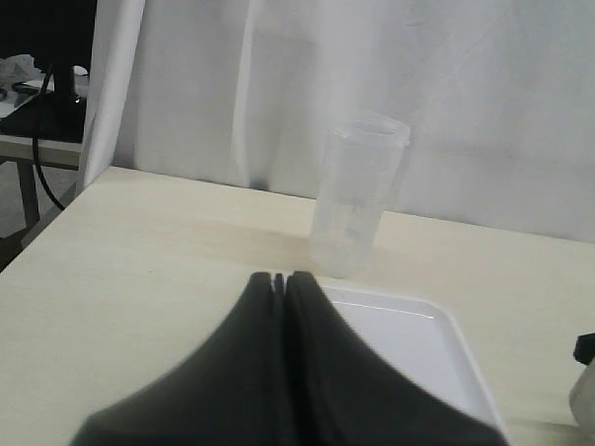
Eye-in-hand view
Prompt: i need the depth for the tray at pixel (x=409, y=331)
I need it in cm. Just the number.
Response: 47.5

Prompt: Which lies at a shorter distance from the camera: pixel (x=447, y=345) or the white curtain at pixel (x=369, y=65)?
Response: pixel (x=447, y=345)

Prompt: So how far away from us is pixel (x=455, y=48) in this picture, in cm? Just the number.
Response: 60.8

